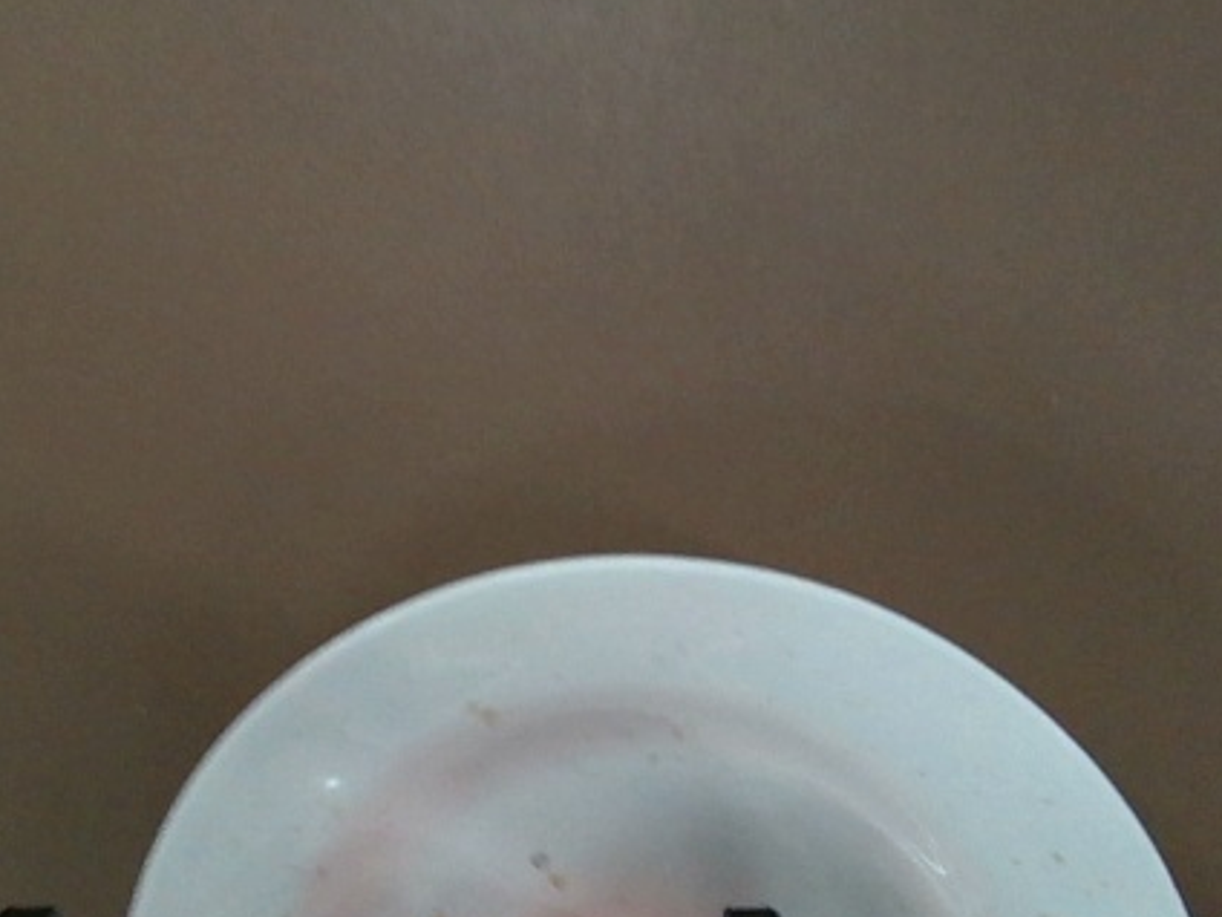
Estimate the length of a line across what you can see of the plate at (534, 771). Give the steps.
Actual size ≈ 20.3 cm
Edge pixels: (135, 896), (1142, 829)
Apparent size = √((1142 - 135)² + (896 - 829)²) = 1009 px
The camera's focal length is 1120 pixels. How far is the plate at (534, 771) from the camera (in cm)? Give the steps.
Depth = focal length × actual size / apparent size = 1120 × 20.3 / 1009 = 22.5 cm
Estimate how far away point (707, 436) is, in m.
0.240
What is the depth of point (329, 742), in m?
0.238
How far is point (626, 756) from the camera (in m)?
0.241
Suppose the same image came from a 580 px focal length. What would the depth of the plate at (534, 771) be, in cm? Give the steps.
Depth = focal length × actual size / apparent size = 580 × 20.3 / 1009 = 11.7 cm
